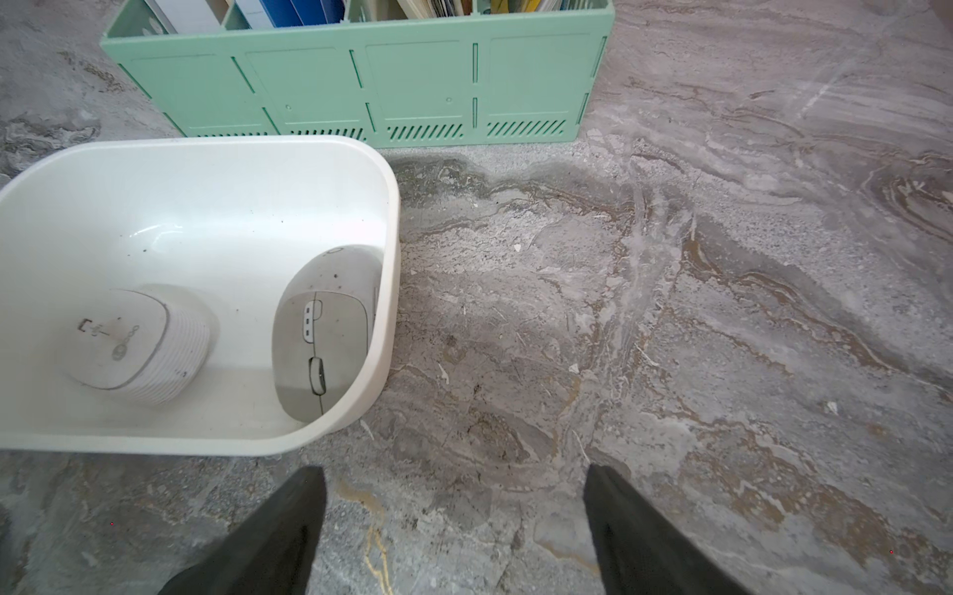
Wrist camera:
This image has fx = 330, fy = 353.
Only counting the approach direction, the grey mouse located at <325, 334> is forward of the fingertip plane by 9.2 centimetres.
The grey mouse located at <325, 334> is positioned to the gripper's left.
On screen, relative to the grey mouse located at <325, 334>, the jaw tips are lower.
